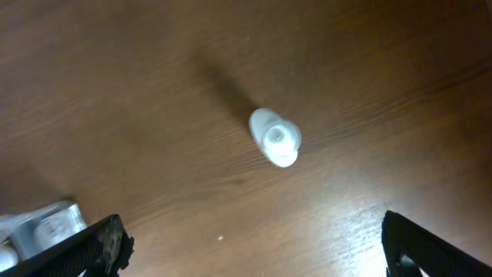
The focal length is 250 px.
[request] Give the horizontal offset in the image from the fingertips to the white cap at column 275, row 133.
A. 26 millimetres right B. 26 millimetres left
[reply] A
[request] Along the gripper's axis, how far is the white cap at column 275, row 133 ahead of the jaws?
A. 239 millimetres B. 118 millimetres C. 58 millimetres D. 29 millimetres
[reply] B
